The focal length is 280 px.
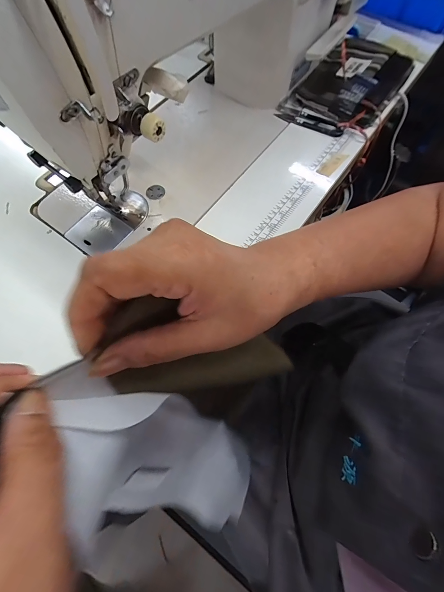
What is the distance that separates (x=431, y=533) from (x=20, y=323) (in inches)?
14.67

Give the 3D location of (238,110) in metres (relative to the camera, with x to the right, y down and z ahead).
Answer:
(0.025, -0.286, 0.422)

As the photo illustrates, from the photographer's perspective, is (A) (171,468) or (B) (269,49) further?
(B) (269,49)

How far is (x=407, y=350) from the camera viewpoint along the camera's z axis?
207 mm

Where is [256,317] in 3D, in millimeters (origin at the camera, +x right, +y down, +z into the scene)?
(19, 12, 154)

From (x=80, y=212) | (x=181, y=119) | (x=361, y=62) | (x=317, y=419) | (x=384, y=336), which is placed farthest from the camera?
(x=361, y=62)

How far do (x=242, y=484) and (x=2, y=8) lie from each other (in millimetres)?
392

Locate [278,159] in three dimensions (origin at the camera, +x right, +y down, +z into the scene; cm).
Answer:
(8.5, -20.5, 41.3)

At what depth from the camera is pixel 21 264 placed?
1.063 ft

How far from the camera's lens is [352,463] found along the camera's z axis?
213 millimetres

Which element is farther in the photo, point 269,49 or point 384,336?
point 269,49

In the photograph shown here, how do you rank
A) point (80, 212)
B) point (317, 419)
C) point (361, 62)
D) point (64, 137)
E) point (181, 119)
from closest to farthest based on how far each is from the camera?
1. point (64, 137)
2. point (317, 419)
3. point (80, 212)
4. point (181, 119)
5. point (361, 62)

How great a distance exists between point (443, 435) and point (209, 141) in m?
0.414

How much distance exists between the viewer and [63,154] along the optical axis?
8.43 inches

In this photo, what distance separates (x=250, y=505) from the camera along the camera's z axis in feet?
1.100

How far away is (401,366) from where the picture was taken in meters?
0.200

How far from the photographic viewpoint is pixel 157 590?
42.5 centimetres

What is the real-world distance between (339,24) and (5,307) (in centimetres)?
58.4

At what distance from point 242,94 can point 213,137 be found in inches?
3.60

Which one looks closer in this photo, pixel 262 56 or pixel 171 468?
pixel 171 468

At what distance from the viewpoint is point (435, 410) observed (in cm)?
17.1

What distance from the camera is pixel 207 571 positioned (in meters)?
0.431

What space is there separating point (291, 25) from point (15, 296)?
0.459m
